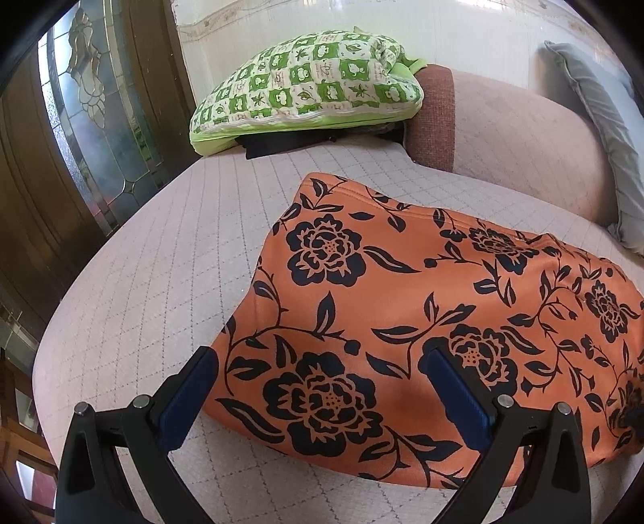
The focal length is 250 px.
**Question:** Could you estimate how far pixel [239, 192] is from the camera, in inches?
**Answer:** Approximately 15 in.

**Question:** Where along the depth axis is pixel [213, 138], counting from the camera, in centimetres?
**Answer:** About 44 cm.

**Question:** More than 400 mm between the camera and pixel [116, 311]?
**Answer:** No

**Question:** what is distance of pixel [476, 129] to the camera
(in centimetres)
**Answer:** I'd say 33 cm.

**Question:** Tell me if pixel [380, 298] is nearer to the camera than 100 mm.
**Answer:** No

